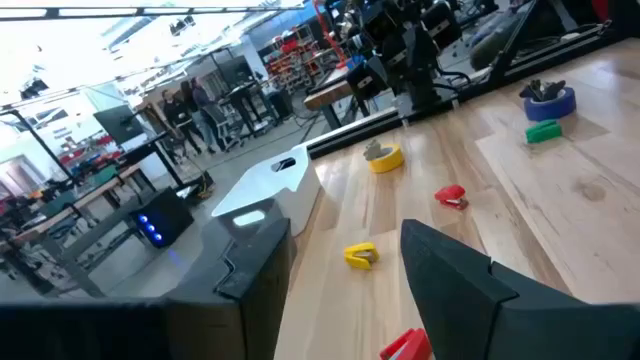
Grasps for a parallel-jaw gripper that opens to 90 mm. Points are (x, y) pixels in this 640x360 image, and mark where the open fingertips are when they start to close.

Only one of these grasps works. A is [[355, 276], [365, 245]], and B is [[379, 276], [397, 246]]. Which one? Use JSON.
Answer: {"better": "A", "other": "misses"}

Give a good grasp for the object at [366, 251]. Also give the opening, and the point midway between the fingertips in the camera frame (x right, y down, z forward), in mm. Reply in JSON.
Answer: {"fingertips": [[344, 276], [368, 241]], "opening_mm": 60, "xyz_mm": [42, 91, 395]}

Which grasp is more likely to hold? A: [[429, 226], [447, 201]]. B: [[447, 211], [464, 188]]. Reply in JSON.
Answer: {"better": "B", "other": "finger_hits_object"}

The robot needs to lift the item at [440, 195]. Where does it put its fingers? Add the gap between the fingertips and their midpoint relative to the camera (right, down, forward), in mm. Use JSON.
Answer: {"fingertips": [[434, 214], [475, 184]], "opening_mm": 69, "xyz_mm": [166, 20, 405]}

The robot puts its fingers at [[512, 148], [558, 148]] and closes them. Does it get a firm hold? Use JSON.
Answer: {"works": false, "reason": "misses"}

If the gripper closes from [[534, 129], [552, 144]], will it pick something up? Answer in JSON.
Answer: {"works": true}

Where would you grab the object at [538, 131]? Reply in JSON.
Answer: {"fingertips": [[522, 136], [568, 135]]}

